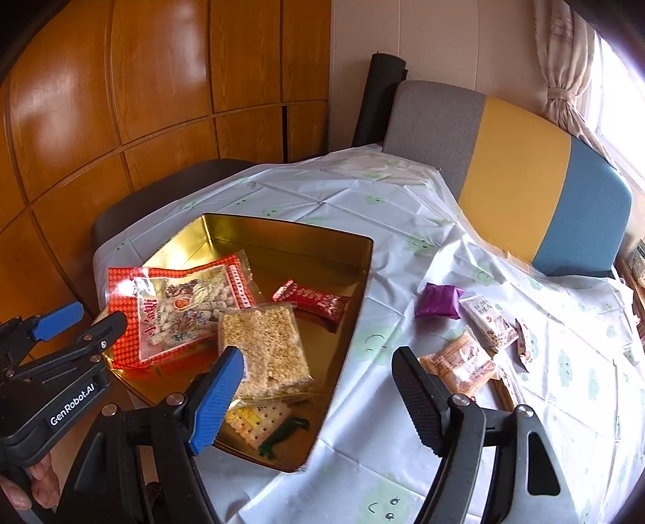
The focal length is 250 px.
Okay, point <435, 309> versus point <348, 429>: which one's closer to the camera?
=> point <348, 429>
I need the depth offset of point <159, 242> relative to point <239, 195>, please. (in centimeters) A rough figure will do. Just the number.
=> -12
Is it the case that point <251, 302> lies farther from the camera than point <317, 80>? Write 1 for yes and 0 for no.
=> 0
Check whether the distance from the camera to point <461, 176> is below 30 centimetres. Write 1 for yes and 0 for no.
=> 0
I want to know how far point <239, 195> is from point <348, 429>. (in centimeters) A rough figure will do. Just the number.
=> 51
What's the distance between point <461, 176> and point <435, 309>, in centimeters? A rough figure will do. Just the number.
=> 76
